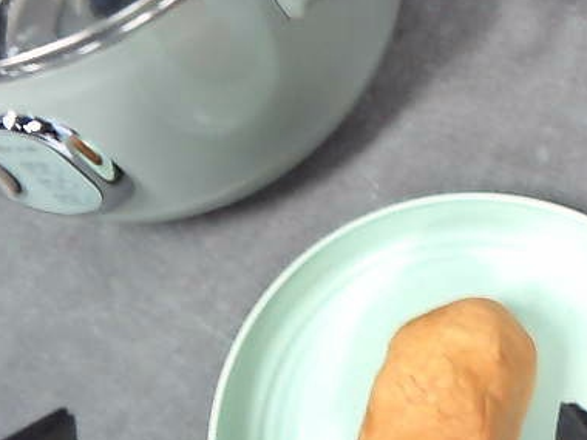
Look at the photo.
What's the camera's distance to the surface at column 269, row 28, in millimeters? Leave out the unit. 268
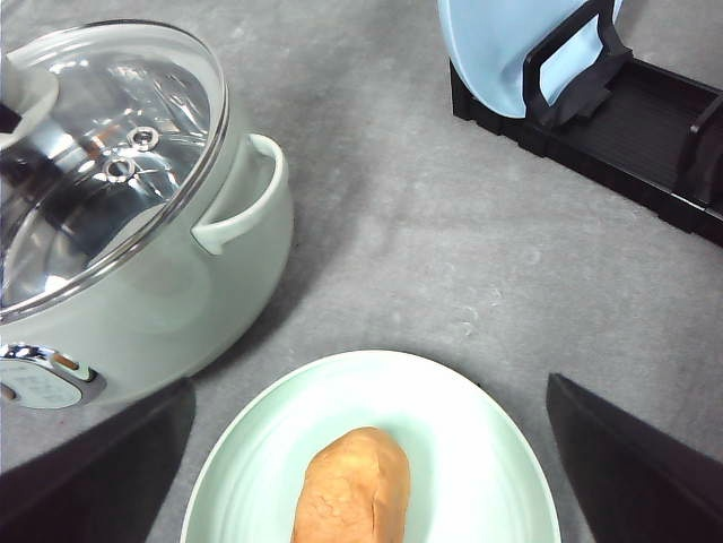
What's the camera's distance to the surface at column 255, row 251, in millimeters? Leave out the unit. 318
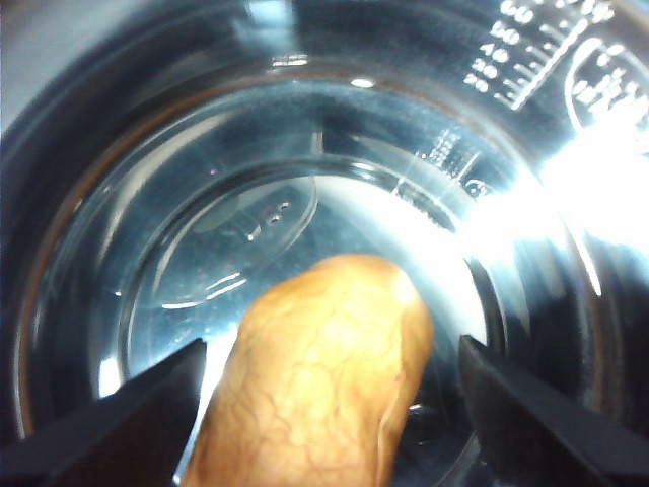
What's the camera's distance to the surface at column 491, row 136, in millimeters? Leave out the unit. 141
